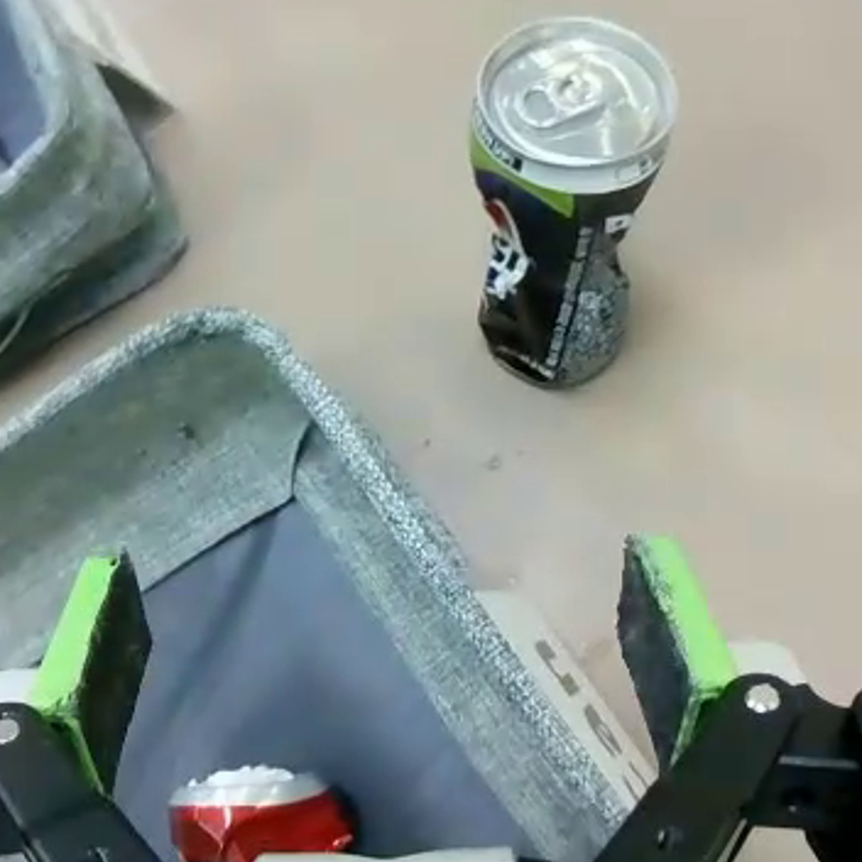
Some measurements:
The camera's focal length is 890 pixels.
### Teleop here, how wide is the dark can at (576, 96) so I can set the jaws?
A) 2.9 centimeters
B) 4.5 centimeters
B

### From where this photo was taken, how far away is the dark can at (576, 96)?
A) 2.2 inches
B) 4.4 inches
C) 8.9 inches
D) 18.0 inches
C

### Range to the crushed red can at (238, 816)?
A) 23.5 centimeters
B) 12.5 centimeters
A

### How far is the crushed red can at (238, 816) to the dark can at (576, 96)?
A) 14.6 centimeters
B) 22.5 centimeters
B

